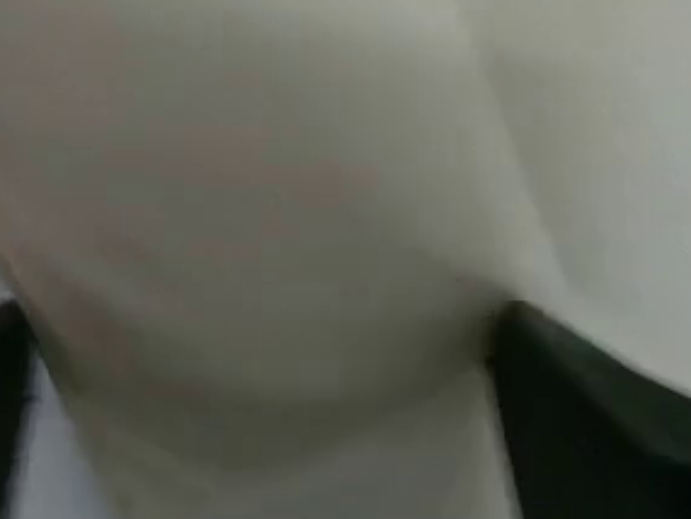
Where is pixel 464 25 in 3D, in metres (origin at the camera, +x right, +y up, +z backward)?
(0.018, 0.036, -0.145)

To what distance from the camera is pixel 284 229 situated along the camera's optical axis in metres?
0.15

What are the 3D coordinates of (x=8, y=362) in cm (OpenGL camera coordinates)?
(-4.7, -1.4, -13.0)

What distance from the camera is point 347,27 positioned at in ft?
0.46

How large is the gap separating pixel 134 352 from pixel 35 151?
0.04 m

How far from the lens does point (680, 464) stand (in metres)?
0.09

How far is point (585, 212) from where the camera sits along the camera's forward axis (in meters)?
0.16

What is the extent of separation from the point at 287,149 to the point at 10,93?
0.04 m

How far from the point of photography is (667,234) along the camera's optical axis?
16.2 cm

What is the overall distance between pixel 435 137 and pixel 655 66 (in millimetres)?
38

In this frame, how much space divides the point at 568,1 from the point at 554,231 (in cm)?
3.7

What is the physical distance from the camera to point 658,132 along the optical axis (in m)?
0.16

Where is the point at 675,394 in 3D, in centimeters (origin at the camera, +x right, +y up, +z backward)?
(3.5, -1.4, -10.7)

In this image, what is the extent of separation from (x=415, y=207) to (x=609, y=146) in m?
0.03

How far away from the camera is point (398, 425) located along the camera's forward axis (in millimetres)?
168

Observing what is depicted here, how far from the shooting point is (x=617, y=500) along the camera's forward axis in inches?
3.97

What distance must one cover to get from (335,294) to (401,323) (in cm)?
1.3

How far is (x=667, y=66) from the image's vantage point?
0.503ft
